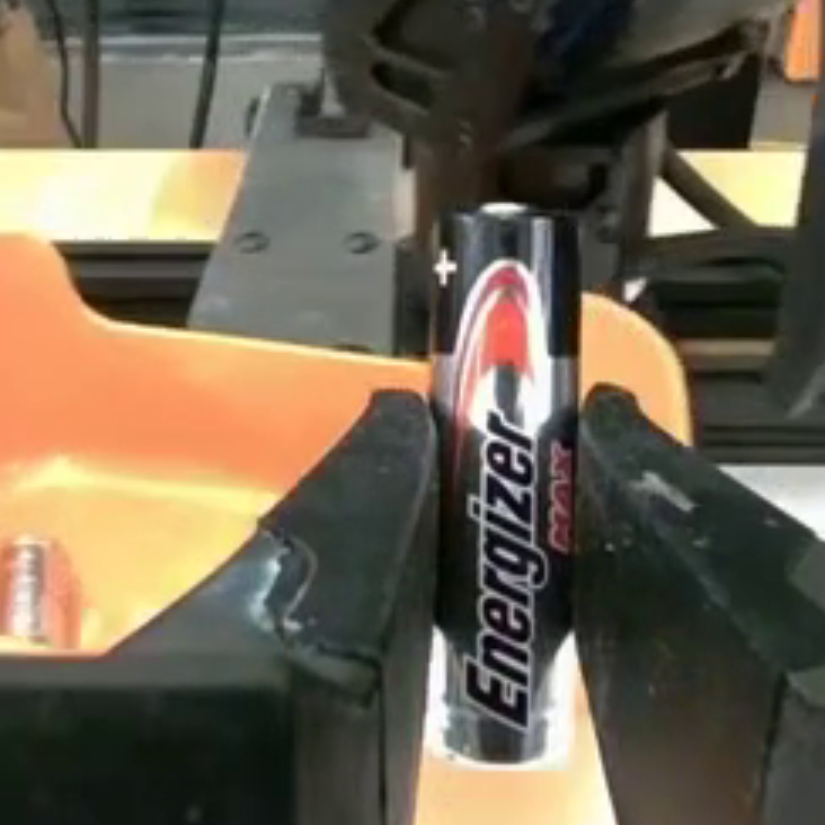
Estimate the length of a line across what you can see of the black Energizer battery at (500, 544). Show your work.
Real size ≈ 4.9 cm
Edges: (494, 763), (511, 205)
Size in pixels = √((511 - 494)² + (763 - 205)²) = 558 px
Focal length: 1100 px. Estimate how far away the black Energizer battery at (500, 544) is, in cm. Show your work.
Depth = focal length · real size / size in pixels = 1100 · 4.9 / 558 = 9.7 cm
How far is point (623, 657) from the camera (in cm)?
7.9
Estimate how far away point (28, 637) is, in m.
0.196
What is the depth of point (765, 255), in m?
0.296
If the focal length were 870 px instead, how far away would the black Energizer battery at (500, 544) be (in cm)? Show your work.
Depth = focal length · real size / size in pixels = 870 · 4.9 / 558 = 7.6 cm
